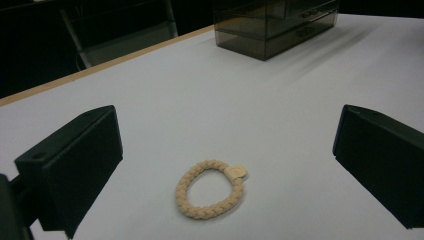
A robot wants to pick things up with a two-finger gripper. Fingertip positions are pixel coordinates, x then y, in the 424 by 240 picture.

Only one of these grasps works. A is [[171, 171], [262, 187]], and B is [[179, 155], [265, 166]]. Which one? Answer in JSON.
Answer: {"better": "A", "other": "slips"}

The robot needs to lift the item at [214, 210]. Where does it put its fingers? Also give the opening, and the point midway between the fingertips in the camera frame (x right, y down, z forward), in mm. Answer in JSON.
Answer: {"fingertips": [[167, 178], [259, 202]], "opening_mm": 85, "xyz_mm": [-2, 59, 186]}

